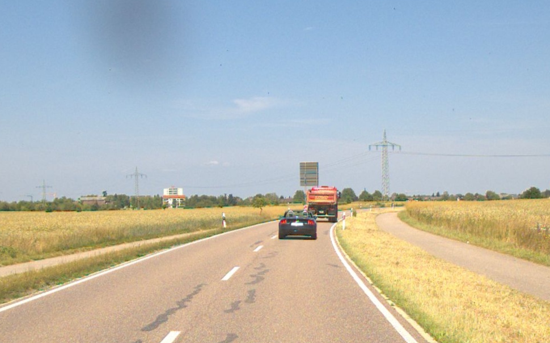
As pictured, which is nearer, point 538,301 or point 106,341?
point 106,341

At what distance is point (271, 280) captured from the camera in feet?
62.0

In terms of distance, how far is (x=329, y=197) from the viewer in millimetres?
78009

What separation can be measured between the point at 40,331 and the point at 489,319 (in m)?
5.86

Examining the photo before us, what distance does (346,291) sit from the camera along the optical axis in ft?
55.3

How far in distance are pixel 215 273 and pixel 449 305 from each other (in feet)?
26.3

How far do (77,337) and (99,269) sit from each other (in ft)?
38.4

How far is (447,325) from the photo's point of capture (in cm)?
1151

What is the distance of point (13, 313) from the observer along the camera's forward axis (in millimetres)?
12956

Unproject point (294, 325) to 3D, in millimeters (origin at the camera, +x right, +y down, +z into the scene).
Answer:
(253, 1916, 11883)

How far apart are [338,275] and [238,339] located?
9.99m

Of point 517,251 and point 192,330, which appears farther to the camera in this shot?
point 517,251

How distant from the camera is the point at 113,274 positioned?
2020 cm

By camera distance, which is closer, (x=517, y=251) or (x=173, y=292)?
(x=173, y=292)

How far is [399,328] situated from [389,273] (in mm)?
8793

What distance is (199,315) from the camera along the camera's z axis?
12765mm

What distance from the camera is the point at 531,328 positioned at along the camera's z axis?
11681 mm

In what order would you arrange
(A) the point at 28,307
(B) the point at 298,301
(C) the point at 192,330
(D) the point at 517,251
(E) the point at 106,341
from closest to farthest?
(E) the point at 106,341 → (C) the point at 192,330 → (A) the point at 28,307 → (B) the point at 298,301 → (D) the point at 517,251

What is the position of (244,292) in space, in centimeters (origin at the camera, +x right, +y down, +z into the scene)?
(-55, 206, 1621)

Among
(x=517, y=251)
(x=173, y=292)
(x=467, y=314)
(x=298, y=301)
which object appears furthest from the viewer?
(x=517, y=251)

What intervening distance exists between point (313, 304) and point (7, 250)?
26.6 metres

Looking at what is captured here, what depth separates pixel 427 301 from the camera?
14.3 m

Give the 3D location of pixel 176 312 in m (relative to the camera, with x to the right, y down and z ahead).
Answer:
(-1.42, 1.94, 13.11)
